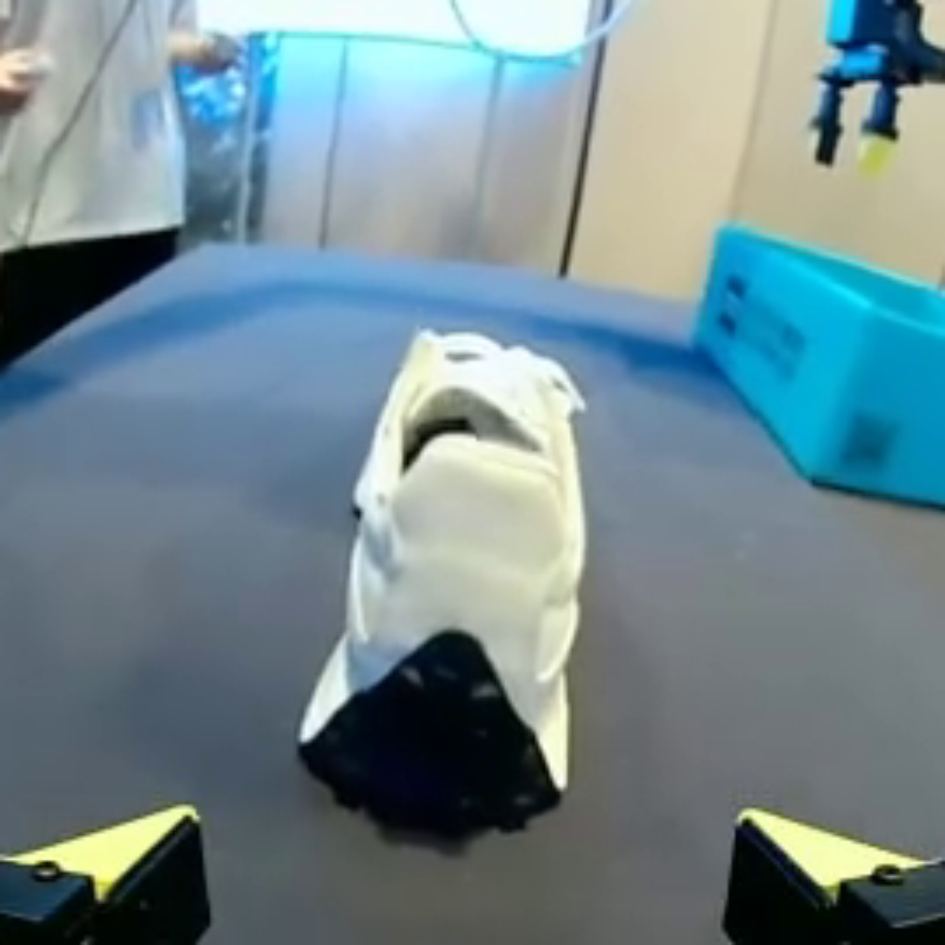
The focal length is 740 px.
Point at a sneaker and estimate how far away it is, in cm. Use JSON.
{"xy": [453, 575], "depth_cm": 18.7}
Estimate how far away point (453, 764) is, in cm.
21.1
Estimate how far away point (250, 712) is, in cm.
26.0
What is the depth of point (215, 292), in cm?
73.7
